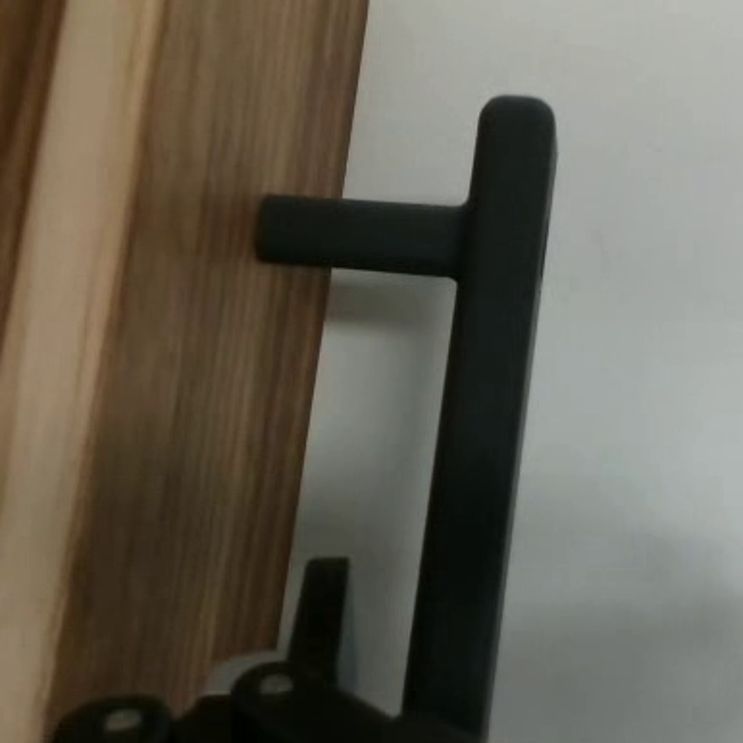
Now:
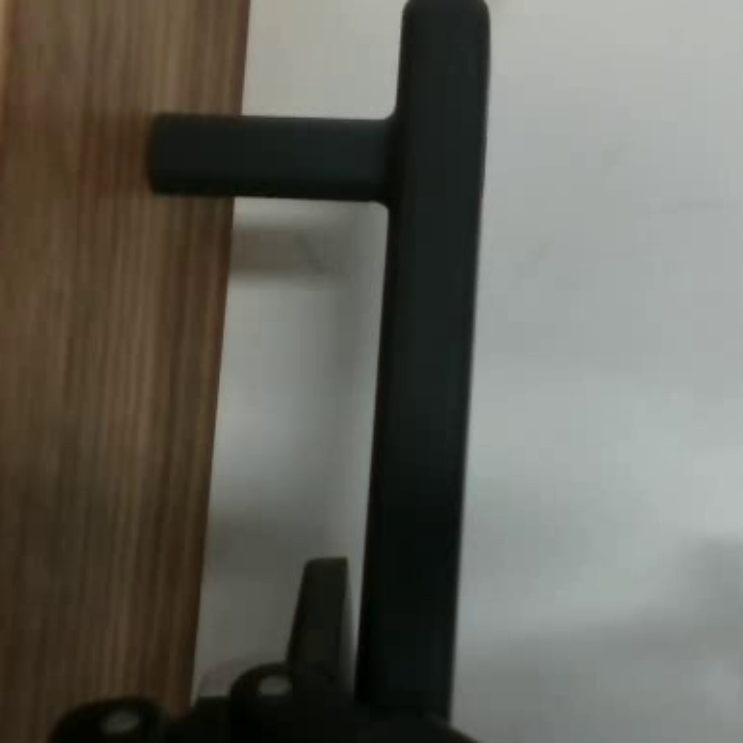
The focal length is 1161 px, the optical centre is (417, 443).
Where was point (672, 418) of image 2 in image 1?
out of view
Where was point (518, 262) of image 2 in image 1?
out of view
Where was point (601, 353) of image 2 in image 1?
out of view
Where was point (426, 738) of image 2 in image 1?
on the gripper
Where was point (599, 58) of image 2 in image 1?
out of view
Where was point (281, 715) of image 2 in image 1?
on the gripper
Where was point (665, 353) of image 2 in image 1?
out of view
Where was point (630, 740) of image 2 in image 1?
out of view
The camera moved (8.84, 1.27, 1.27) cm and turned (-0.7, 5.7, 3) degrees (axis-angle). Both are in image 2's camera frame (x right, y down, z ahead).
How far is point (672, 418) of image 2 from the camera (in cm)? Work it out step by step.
In image 1: out of view, so can't triangulate
Depth by eye ≈ 23.7 cm
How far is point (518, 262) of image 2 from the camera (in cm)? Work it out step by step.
In image 1: out of view, so can't triangulate
Depth by eye ≈ 24.6 cm
